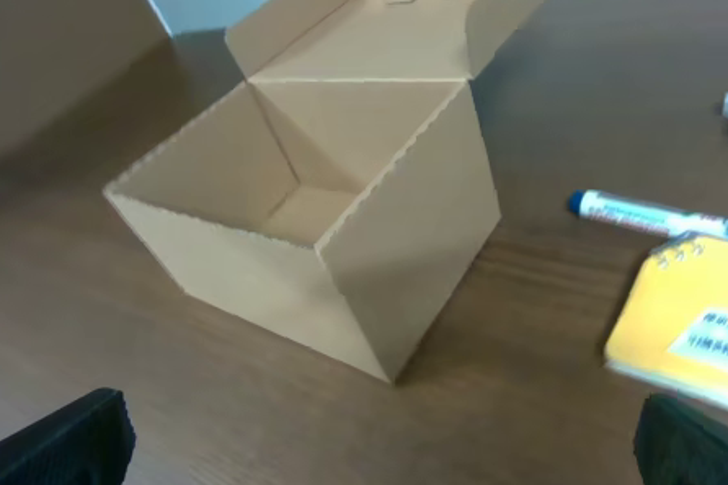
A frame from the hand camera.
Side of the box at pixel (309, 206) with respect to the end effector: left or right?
I'd say left.
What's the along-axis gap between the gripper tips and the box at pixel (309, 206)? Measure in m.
About 0.323 metres along the axis.
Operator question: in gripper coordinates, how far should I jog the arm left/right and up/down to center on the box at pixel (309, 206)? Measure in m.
Go 0.064 metres left and 0.096 metres down.
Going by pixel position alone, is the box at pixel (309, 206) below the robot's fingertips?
No.
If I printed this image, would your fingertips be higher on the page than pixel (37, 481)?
Yes.
